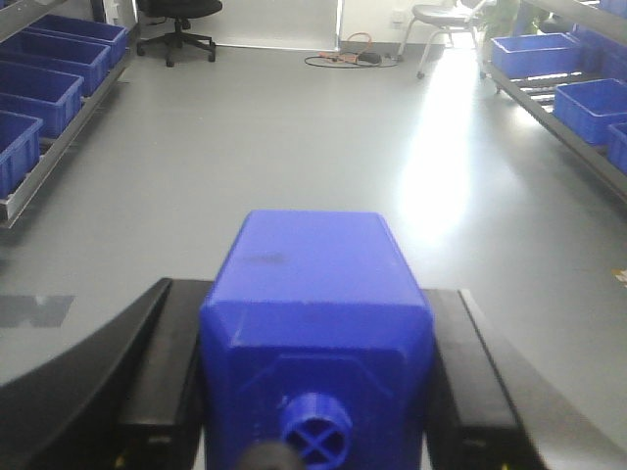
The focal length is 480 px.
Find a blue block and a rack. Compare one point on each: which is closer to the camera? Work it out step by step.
Blue block: pixel (316, 318), depth ~ 8.5 cm
Rack: pixel (532, 93), depth ~ 282.8 cm
Compare the depths: 8.5 < 282.8
Closer to the camera: blue block
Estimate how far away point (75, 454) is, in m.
0.064
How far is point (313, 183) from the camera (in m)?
2.211
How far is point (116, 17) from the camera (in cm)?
341.8
